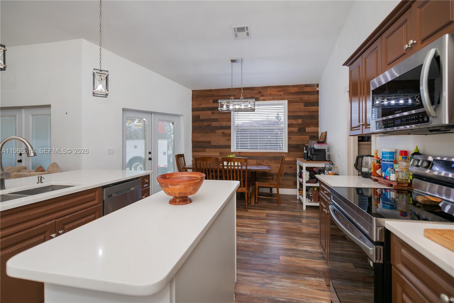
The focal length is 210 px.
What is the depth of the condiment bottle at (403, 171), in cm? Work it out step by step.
Edges: (404, 156), (404, 182)
Real size: about 20.7 cm
Size in pixels = 182 - 156 = 26 px
Distance from the camera = focal length * real size / size in pixels = 210 * 20.7 / 26 = 167.2 cm
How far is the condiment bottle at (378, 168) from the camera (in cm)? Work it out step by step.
Edges: (378, 159), (378, 176)
Real size: about 15.6 cm
Size in pixels = 176 - 159 = 17 px
Distance from the camera = focal length * real size / size in pixels = 210 * 15.6 / 17 = 192.7 cm
